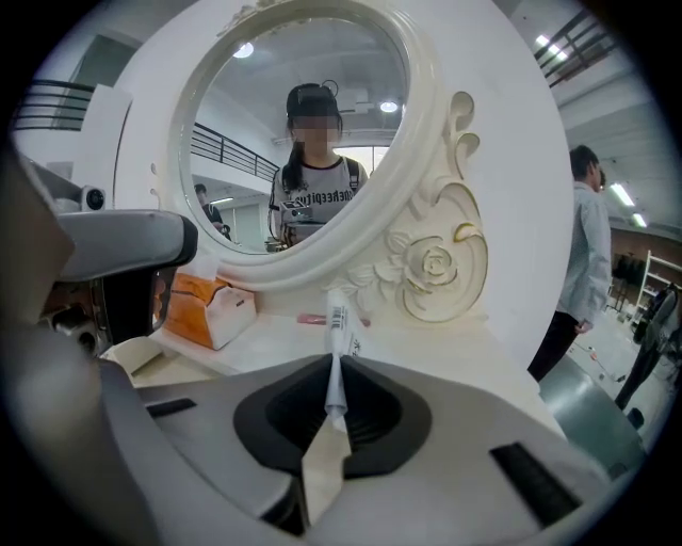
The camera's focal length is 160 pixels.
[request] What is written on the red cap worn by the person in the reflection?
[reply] The cap in the reflection is black, not red, and no writing can be made out on it.
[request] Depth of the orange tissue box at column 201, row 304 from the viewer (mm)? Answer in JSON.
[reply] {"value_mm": 144}
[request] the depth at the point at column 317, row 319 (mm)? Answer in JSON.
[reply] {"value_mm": 221}
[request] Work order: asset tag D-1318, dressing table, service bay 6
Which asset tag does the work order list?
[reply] D-1318
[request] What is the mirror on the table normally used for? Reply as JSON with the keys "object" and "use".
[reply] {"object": "mirror", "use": "seeing your own reflection"}
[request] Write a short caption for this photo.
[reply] Gripper at a white vanity table
